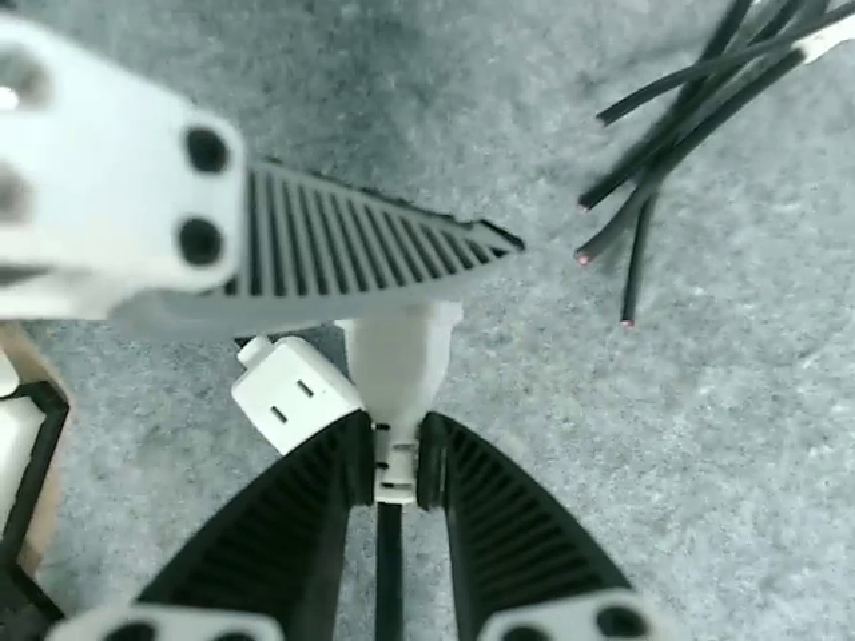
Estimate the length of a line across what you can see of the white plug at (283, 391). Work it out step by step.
True span ≈ 3.2 cm
Edges: (250, 420), (325, 357)
Span in the image = √((325 - 250)² + (420 - 357)²) = 98 px
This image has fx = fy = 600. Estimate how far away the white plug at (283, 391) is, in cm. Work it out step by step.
Depth = focal length × true span / span in the image = 600 × 3.2 / 98 = 19.6 cm
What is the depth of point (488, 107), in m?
0.211
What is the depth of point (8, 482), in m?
0.201
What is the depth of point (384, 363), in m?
0.126
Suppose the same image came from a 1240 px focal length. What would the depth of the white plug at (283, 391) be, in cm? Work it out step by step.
Depth = focal length × true span / span in the image = 1240 × 3.2 / 98 = 40.5 cm
